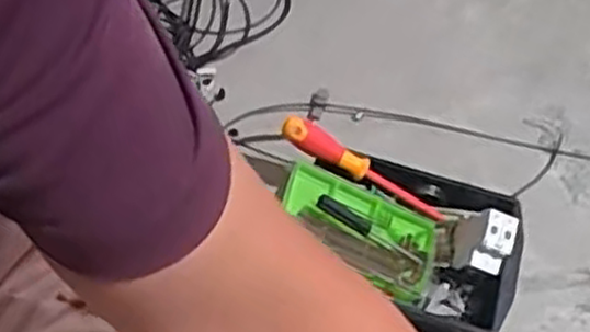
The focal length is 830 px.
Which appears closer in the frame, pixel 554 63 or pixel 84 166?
pixel 84 166

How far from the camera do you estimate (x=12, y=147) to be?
26.3cm

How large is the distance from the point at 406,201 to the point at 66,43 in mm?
759

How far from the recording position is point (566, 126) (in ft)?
3.687

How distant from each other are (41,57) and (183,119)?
6.2 centimetres

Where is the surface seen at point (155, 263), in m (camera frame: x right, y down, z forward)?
(-0.051, 0.036, 0.302)

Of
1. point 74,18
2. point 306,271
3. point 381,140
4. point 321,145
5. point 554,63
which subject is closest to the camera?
point 74,18

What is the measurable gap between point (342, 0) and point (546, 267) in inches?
18.16

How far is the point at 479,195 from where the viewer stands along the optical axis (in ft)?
3.216

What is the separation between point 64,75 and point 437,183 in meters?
0.764

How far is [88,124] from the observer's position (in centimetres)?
27.6

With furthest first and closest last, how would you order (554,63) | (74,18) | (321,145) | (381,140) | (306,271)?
(554,63) → (381,140) → (321,145) → (306,271) → (74,18)

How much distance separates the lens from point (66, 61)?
0.864 feet

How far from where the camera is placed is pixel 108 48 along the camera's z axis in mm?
274

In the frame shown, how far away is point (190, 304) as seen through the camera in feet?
1.115

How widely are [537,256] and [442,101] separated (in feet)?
0.775

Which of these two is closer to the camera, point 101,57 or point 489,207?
point 101,57

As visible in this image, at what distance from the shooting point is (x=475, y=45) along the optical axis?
1.137m

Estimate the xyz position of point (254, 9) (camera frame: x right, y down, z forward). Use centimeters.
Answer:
(-5.6, -22.0, 116.0)

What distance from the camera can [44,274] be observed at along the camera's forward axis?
431 millimetres

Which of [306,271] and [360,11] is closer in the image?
[306,271]

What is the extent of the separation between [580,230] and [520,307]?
146 millimetres

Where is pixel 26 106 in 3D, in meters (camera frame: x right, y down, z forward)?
(-0.085, -0.019, 0.261)
